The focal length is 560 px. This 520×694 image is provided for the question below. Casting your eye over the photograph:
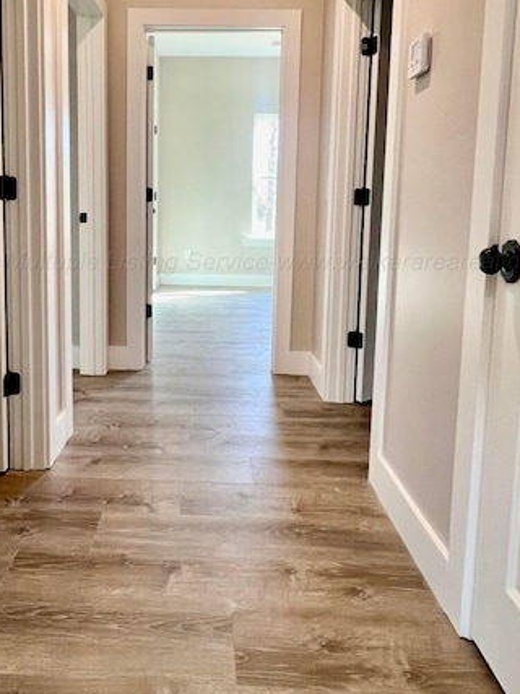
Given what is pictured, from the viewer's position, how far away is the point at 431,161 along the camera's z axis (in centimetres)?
159

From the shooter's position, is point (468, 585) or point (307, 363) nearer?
point (468, 585)

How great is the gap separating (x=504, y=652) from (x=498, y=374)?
0.56 metres

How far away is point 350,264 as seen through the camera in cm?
278

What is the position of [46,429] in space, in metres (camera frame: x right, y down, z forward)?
(-0.80, 0.29, 2.06)

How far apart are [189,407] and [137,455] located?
0.57 meters

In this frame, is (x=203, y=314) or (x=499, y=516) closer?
(x=499, y=516)

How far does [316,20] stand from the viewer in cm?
288

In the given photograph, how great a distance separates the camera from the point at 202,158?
20.4 ft

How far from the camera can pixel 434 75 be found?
5.09 feet

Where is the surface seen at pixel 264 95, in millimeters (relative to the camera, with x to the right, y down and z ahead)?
(27, -2873, 6069)

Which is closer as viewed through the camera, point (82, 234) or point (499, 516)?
point (499, 516)

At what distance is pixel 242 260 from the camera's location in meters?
6.61

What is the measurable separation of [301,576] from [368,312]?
1496 mm

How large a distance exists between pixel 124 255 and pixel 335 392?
1.36m

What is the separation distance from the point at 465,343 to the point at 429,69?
793 mm

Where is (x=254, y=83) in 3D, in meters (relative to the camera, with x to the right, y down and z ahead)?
(-0.08, -2.99, 6.02)

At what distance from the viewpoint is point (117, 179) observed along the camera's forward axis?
2.98 meters

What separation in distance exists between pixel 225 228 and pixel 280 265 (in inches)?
137

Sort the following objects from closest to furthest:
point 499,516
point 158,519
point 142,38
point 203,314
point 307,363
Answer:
point 499,516 → point 158,519 → point 142,38 → point 307,363 → point 203,314

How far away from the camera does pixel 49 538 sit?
1.70 m

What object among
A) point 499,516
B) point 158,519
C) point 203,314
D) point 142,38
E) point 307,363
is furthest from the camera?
point 203,314

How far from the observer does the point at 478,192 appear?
4.31 ft
